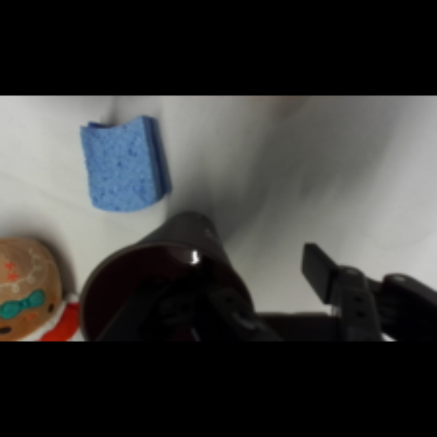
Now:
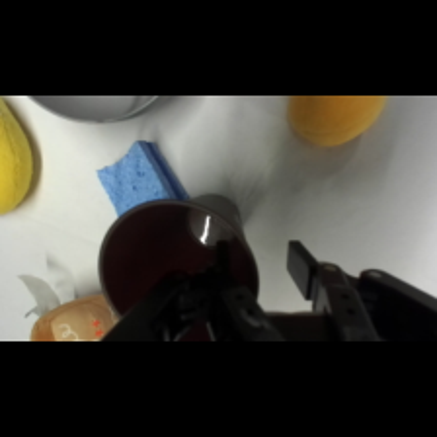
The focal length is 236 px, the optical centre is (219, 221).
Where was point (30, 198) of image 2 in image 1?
out of view
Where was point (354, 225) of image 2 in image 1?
[304, 176]
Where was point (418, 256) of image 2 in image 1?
[360, 212]
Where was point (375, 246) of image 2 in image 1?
[322, 200]
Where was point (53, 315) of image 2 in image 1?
out of view
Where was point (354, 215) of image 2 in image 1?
[305, 165]
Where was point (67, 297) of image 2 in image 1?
out of view
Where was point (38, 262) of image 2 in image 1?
out of view
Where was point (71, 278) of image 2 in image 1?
out of view
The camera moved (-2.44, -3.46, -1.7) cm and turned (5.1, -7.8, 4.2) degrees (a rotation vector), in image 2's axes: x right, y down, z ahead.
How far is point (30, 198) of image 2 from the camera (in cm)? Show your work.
Same point in image 1: out of view, so can't triangulate
Depth by eye ≈ 28.7 cm
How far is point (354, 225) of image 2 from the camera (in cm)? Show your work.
Same point in image 1: (304, 176)
Lens distortion: small
Corrected for the turn = (304, 176) rotated by (-5.1, 7.8, -4.2) degrees = (338, 188)
Disparity in y = 188 - 225 = -37 px
Pixels from centre = 188 - 221 = -33 px
Depth = (focal length * move down - pixels from centre * move ahead) / disparity = (236 * (-3.46) - (-33) * (-1.7)) / (-37) = (-816.56 - 56.1) / (-37) = -872.66 / (-37) = 23.6 cm
